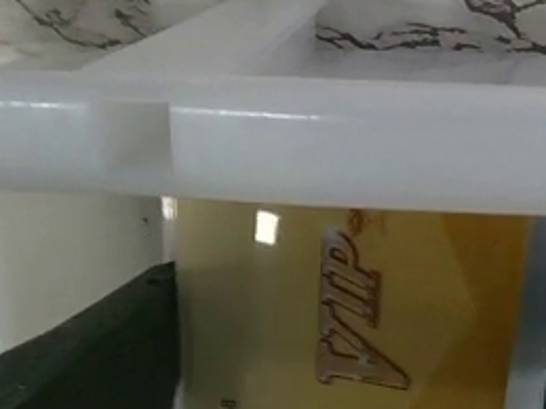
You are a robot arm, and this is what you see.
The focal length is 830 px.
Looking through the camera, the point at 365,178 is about 7.1 centimeters away.
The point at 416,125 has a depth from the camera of 7.0 centimeters.
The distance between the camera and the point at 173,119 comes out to 7.4 centimeters.
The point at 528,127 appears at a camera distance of 6.8 centimeters.
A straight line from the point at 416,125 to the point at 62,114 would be 3.1 centimeters long.
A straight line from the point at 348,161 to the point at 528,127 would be 1.6 centimeters long.
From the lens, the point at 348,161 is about 7.1 centimeters away.
